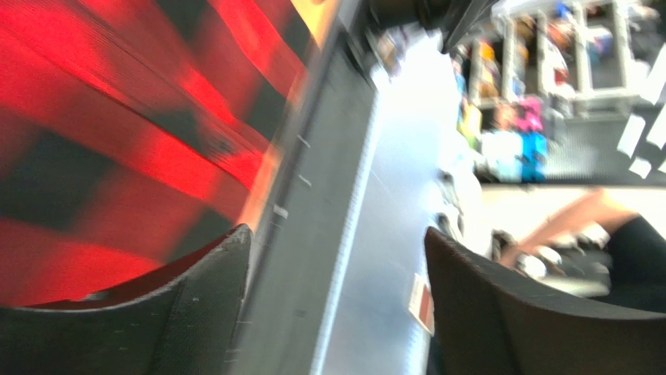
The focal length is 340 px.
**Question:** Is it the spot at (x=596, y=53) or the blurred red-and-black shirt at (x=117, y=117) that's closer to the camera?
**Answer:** The blurred red-and-black shirt at (x=117, y=117).

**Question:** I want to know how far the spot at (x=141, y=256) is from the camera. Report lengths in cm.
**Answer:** Approximately 18.3 cm.

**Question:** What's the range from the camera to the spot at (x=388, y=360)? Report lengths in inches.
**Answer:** Approximately 20.3 in.

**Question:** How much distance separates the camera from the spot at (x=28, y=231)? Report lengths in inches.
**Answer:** Approximately 5.5 in.

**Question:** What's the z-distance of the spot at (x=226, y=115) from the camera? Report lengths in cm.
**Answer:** Approximately 23.4 cm.

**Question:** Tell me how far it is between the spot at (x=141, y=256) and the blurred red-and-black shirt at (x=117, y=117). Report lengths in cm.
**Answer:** Approximately 7.4 cm.

